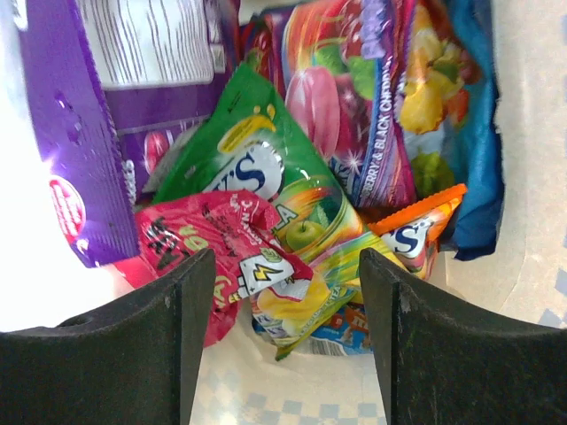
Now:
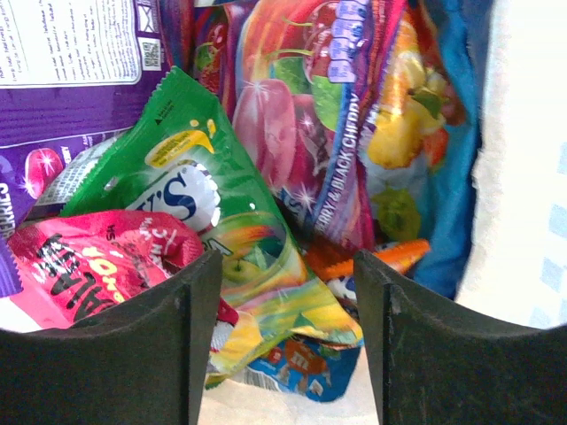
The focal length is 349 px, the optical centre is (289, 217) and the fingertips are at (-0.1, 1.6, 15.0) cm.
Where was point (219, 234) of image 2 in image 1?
[285, 200]
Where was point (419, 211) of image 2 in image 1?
[451, 169]
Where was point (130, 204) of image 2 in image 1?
[206, 187]
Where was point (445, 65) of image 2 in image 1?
[457, 34]
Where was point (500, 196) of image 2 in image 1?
[522, 139]
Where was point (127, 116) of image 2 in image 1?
[206, 108]
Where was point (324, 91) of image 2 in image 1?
[360, 68]
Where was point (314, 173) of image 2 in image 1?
[358, 139]
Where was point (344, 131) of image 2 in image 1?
[380, 98]
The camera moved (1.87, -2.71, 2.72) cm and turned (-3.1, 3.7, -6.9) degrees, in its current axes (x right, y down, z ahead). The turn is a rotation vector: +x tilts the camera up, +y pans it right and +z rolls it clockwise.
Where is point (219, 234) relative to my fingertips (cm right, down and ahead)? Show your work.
Match in image 1: (285, 200)
Lens distortion: small
With the camera's turn undone = (285, 200) rotated by (3.1, -3.7, 6.9) degrees = (266, 179)
Disparity in y = 179 - 234 = -55 px
Pixels from centre = 179 - 217 = -38 px
Depth = (focal length × move down - pixels from centre × move ahead) / disparity = (349 × (-2.71) - (-38) × 2.72) / (-55) = (-945.79 - (-103.36)) / (-55) = -842.43 / (-55) = 15.3 cm
Right of the camera = (x - centre x) × depth / focal length = (219 - 289) × 15.3 / 349 = -3.1 cm
Down from the camera = (y - centre y) × depth / focal length = (234 - 217) × 15.3 / 349 = 0.7 cm
From the fingertips = (right, down, depth) - fingertips = (-3.1, 0.7, 15.3) - (-0.1, 1.6, 15.0) = (-3.0, -0.9, 0.3) cm
Would the fingertips close on that exact spot? maybe
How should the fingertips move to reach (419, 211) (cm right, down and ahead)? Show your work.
Match in image 1: (451, 169)
Lens distortion: small
With the camera's turn undone = (451, 169) rotated by (3.1, -3.7, 6.9) degrees = (431, 169)
Disparity in y = 169 - 211 = -42 px
Pixels from centre = 169 - 217 = -48 px
Depth = (focal length × move down - pixels from centre × move ahead) / disparity = (349 × (-2.71) - (-48) × 2.72) / (-42) = (-945.79 - (-130.56)) / (-42) = -815.23 / (-42) = 19.4 cm
Right of the camera = (x - centre x) × depth / focal length = (419 - 289) × 19.4 / 349 = 7.2 cm
Down from the camera = (y - centre y) × depth / focal length = (211 - 217) × 19.4 / 349 = -0.3 cm
From the fingertips = (right, down, depth) - fingertips = (7.2, -0.3, 19.4) - (-0.1, 1.6, 15.0) = (7.3, -1.9, 4.4) cm
Would the fingertips close on that exact spot? no
